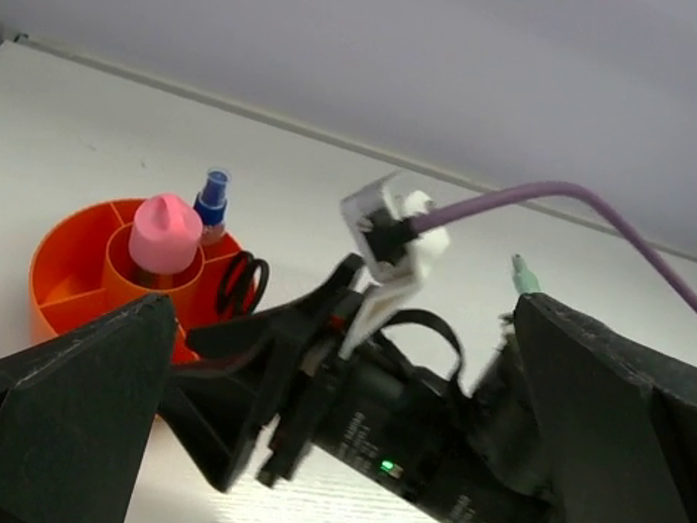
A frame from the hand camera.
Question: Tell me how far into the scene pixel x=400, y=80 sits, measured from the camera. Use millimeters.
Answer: The camera is 706 millimeters from pixel x=400, y=80.

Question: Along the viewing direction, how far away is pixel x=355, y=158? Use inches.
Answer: I'd estimate 28.7 inches.

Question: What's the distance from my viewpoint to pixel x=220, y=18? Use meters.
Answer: Looks like 0.648 meters.

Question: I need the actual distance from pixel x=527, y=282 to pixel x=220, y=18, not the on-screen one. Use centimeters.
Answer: 47.3 centimeters

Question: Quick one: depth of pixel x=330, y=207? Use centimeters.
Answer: 65.3 centimeters.

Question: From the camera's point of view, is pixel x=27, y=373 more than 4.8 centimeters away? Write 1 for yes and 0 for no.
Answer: 1

